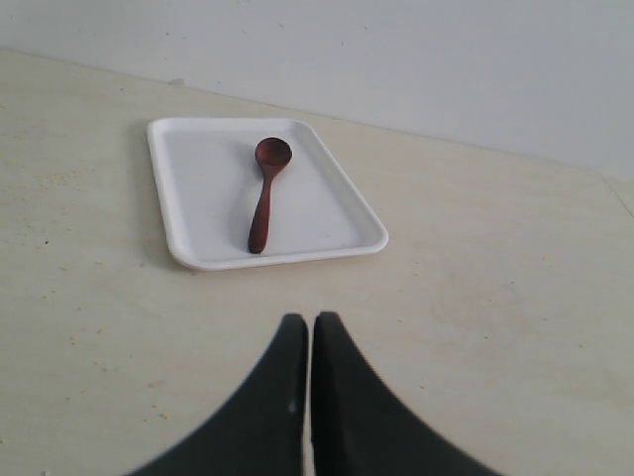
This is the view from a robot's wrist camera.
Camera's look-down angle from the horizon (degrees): 37
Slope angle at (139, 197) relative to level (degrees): 0
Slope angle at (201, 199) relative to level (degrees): 1
